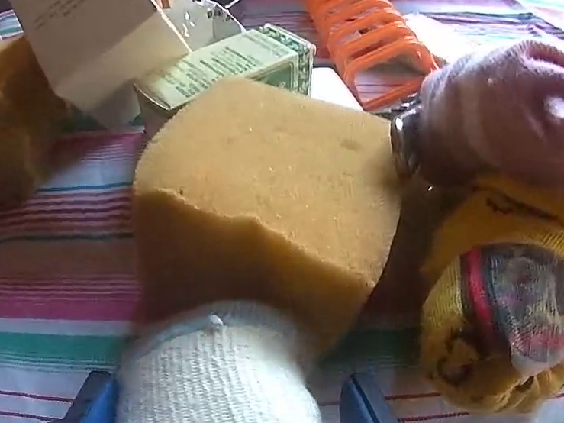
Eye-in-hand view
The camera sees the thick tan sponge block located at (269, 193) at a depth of 12.1 cm.
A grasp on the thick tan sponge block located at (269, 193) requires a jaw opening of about 7.0 cm.
